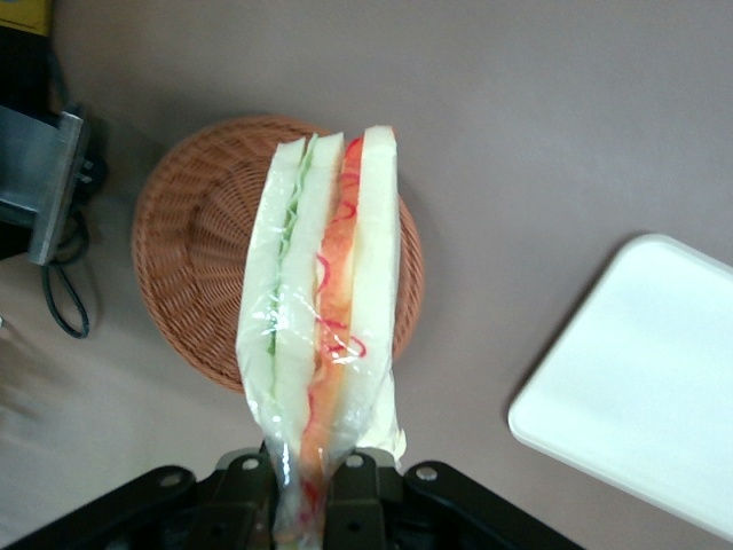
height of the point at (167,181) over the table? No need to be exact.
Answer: 52 millimeters
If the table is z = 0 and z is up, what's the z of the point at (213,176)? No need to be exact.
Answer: 19 millimeters
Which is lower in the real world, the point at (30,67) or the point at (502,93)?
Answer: the point at (502,93)
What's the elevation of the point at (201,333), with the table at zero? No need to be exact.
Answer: 32 millimeters
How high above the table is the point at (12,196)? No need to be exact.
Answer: 53 millimeters
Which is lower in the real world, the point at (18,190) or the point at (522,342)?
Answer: the point at (522,342)
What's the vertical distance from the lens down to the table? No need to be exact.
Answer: 451 millimeters
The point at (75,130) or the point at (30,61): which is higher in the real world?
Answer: the point at (75,130)
